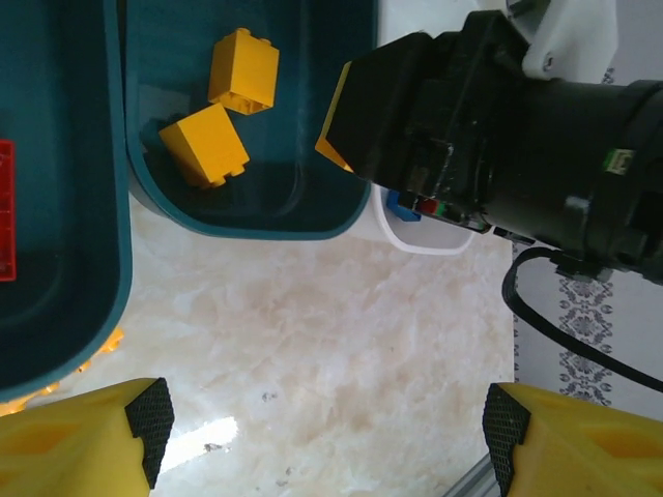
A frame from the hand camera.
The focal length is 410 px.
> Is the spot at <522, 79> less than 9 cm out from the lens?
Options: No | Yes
No
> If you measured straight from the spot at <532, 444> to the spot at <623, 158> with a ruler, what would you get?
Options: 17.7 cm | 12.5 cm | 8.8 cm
8.8 cm
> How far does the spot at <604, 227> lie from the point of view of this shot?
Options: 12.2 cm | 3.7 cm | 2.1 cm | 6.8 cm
12.2 cm
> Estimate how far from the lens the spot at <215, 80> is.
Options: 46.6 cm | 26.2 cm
26.2 cm
